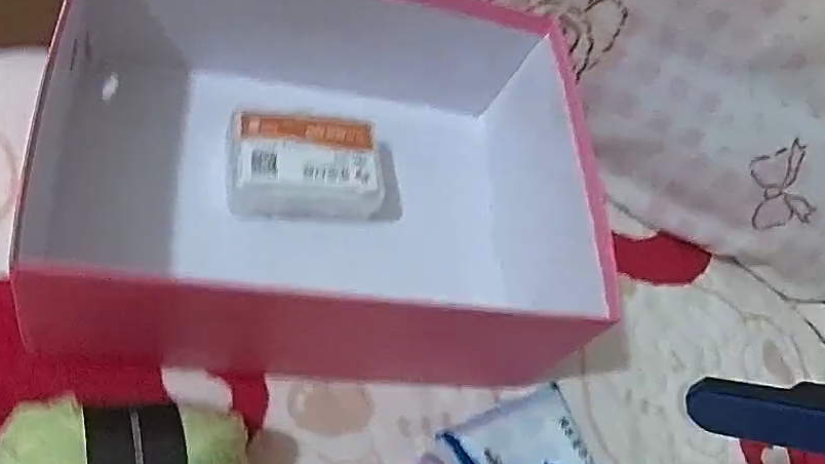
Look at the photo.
Imagine wiping the image blank with a sideways stroke beginning at the right border. Does the open pink box at column 270, row 315 vanish ahead of the centre point?
No.

Which way should the wrist camera pan, left or right, to bring the open pink box at column 270, row 315 to the middle of the image?
Left.

